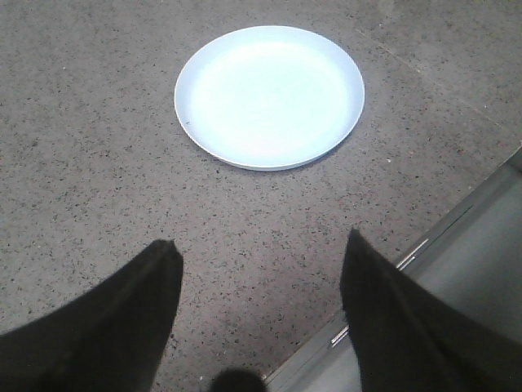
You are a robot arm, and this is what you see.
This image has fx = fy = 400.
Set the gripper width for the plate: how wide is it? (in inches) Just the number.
7.2

